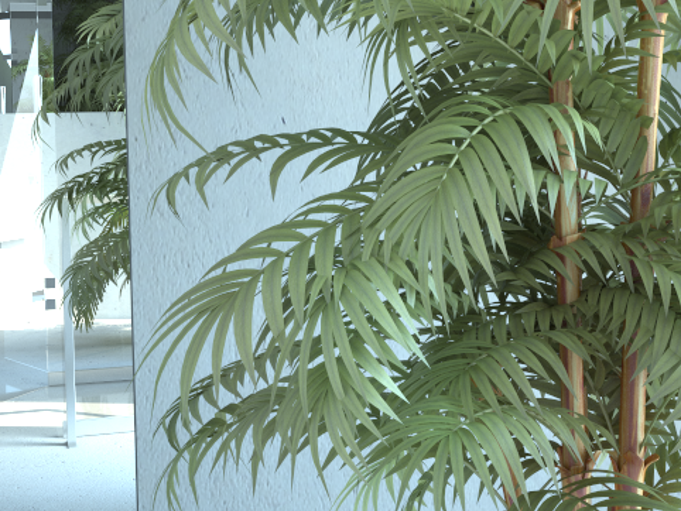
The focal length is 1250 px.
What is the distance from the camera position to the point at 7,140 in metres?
2.23

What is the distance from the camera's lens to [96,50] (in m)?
2.26

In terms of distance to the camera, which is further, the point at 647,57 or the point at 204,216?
the point at 204,216

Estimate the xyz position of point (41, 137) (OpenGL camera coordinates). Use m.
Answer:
(-0.53, 0.21, -2.24)

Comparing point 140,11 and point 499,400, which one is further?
point 140,11

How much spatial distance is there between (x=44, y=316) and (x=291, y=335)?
129 centimetres

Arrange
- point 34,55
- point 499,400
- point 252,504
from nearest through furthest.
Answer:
point 499,400 → point 34,55 → point 252,504

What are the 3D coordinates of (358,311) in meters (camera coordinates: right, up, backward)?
(0.02, -0.05, -1.06)

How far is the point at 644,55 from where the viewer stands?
1.28 meters

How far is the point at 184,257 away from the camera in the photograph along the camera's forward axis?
2.32 m

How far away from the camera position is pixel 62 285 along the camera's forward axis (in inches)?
89.7

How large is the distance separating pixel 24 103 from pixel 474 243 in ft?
4.44

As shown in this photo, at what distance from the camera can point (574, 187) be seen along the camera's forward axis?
4.27ft

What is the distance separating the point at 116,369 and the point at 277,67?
0.63 m

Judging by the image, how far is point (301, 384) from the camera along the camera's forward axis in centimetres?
106

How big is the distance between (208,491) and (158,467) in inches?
4.1

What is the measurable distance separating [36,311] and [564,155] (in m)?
1.26

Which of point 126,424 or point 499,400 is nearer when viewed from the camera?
point 499,400

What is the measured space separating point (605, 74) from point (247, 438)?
3.95ft

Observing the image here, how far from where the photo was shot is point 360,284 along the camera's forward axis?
108 centimetres

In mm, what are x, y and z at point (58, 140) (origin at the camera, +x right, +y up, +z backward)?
(-505, 207, -2253)

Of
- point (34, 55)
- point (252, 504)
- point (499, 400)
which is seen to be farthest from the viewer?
point (252, 504)

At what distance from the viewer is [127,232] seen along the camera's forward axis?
230 centimetres
